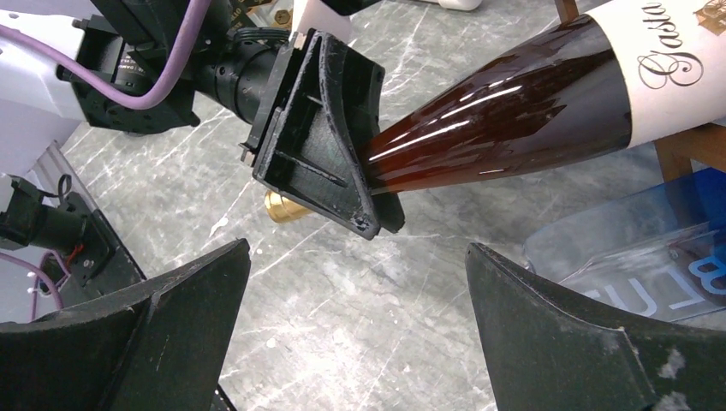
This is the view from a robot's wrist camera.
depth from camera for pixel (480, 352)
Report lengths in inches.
12.2

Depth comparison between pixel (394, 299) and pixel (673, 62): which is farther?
pixel (394, 299)

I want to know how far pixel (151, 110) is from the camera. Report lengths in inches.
11.0

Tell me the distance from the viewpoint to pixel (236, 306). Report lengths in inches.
5.4

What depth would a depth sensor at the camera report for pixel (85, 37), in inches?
10.6

